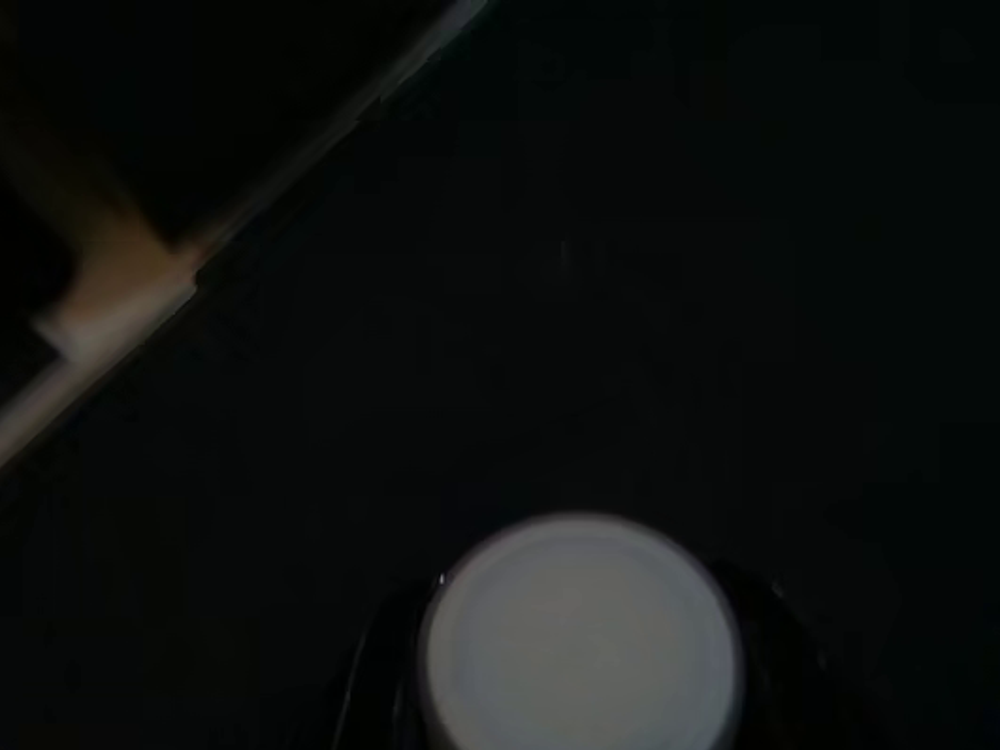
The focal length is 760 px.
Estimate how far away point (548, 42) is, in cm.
73.3
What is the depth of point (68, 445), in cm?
63.6
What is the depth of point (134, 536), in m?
0.620
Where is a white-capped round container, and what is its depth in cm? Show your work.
Position in the image: (582, 668)
Endpoints: (422, 692), (741, 692)
Size in pixels = 741 - 422 = 319 px
Real size ≈ 3.0 cm
Depth = focal length * real size / size in pixels = 760 * 3.0 / 319 = 7.1 cm
